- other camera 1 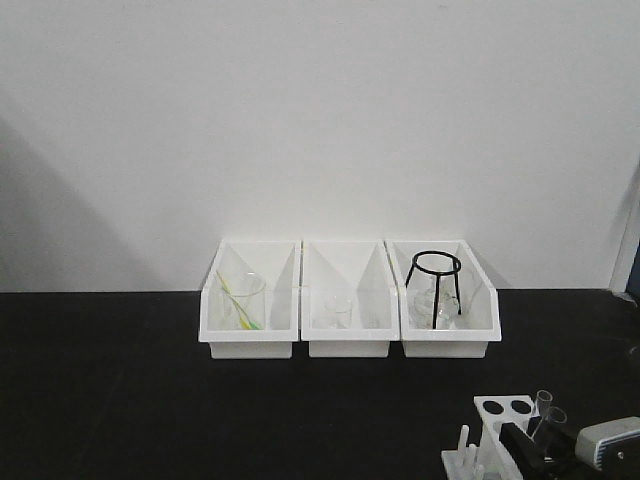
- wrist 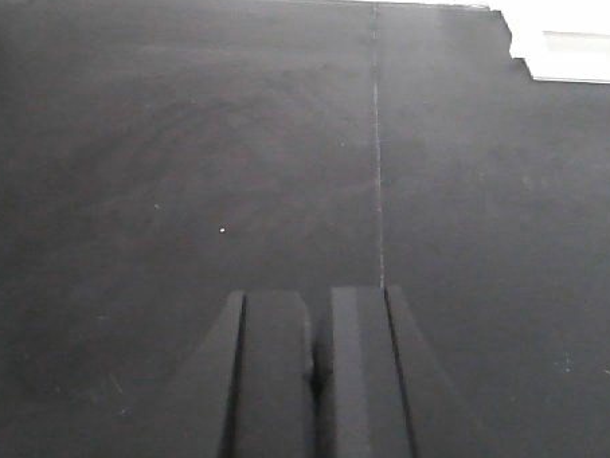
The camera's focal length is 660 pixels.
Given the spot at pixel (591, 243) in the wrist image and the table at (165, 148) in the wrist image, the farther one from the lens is the table at (165, 148) in the wrist image.
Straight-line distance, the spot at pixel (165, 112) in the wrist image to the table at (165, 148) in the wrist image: 5.6 cm.
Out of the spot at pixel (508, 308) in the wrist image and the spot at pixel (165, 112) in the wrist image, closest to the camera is the spot at pixel (508, 308) in the wrist image.
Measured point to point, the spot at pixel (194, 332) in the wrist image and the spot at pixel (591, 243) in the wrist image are 23.3 cm apart.
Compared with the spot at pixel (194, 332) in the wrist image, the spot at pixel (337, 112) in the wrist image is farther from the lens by 18.7 cm.
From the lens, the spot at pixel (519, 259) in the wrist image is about 37.4 cm away.
